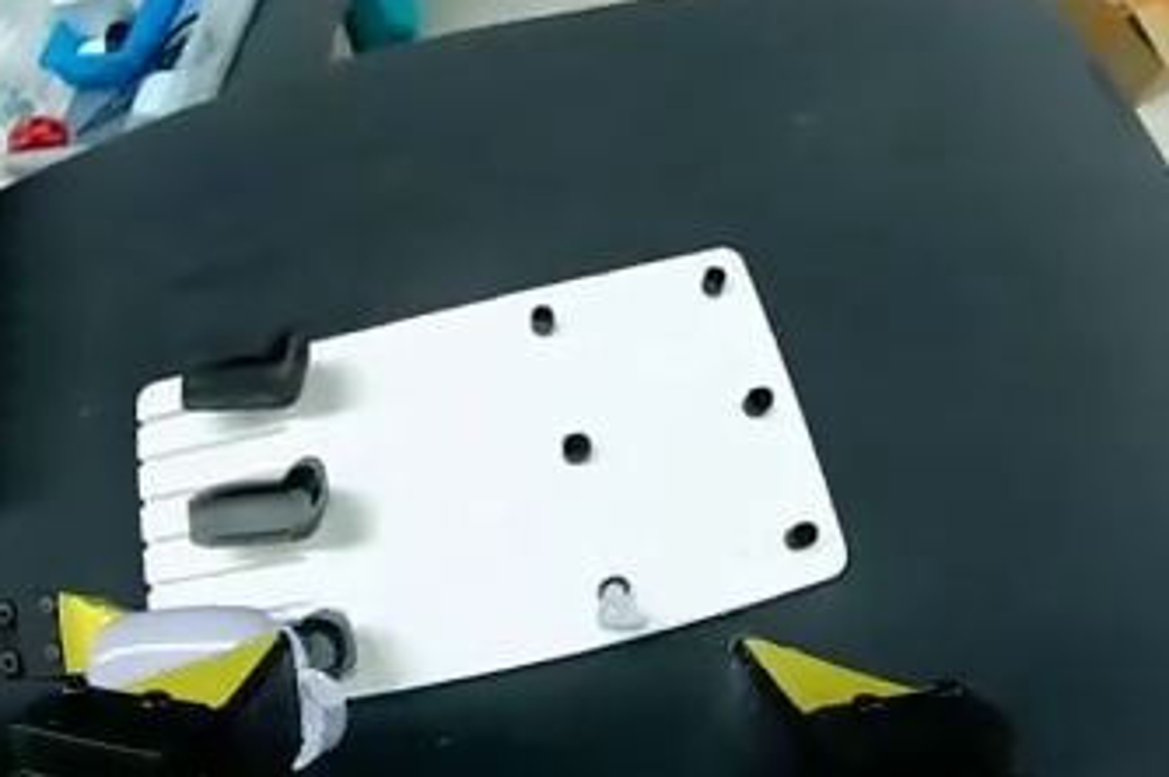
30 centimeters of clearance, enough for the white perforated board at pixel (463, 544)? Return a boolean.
true
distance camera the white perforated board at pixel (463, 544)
about 11.6 inches
